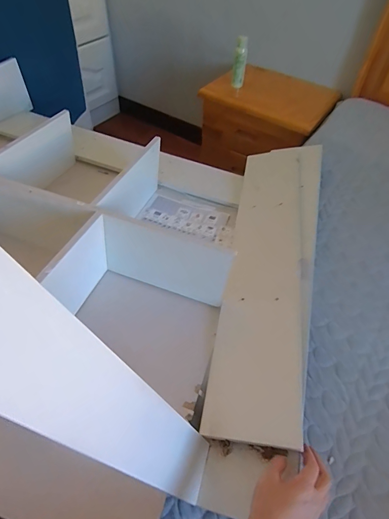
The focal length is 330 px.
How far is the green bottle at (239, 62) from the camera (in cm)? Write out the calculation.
Edges: (244, 36), (236, 89)
Actual span: about 18.8 cm
Span in the image = sqrt((244 - 236)^2 + (89 - 36)^2) = 54 px
Depth = focal length * actual span / span in the image = 330 * 18.8 / 54 = 114.9 cm
